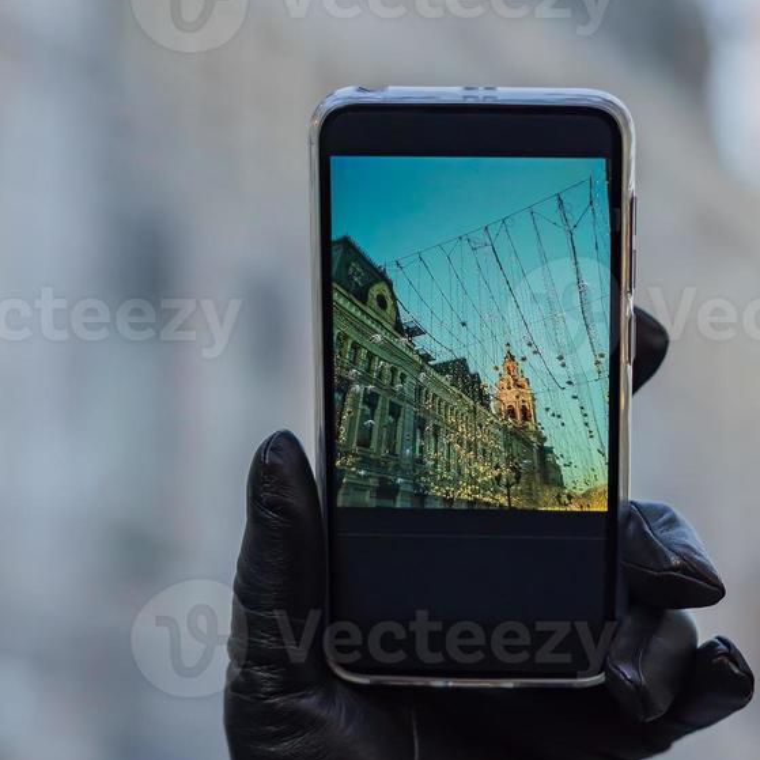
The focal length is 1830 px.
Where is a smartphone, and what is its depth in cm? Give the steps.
Location: (475, 381)
Edge pixels: (471, 683), (475, 87)
Size in the image = sqrt((475 - 471)^2 + (683 - 87)^2) = 596 px
Real size ≈ 15.0 cm
Distance = focal length * real size / size in the image = 1830 * 15.0 / 596 = 46.1 cm
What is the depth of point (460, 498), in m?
0.466
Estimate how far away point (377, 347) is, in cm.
46.4
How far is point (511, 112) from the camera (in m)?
0.456
